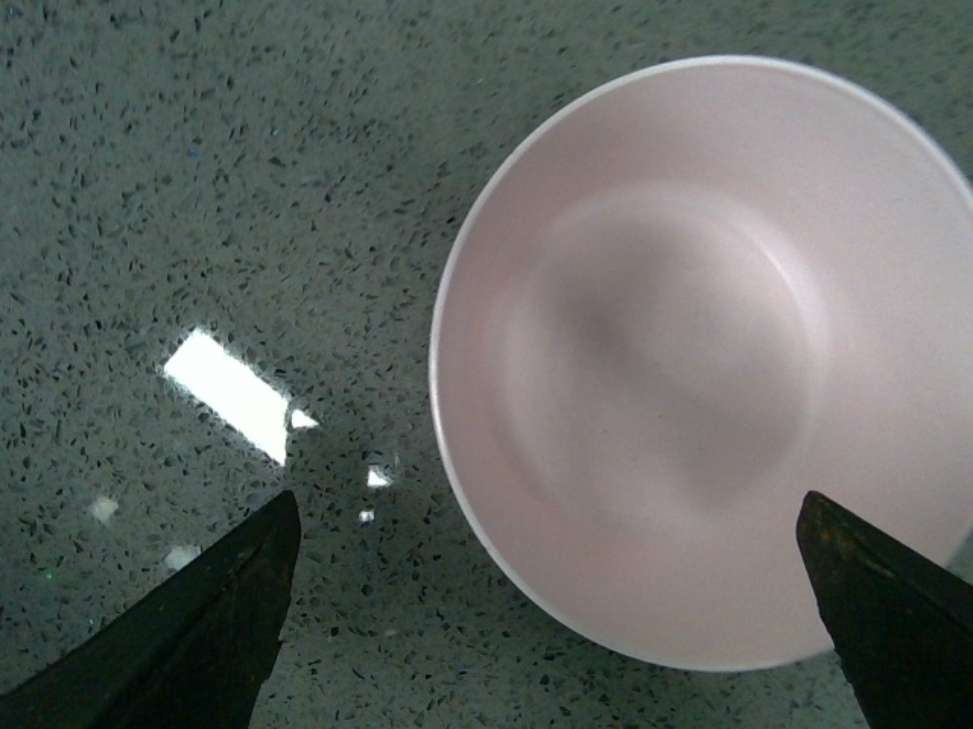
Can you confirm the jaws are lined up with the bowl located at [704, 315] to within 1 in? Nope
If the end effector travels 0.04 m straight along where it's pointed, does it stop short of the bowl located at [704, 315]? Yep
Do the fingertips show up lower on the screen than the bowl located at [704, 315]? Yep
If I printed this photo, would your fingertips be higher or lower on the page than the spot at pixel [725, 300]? Lower
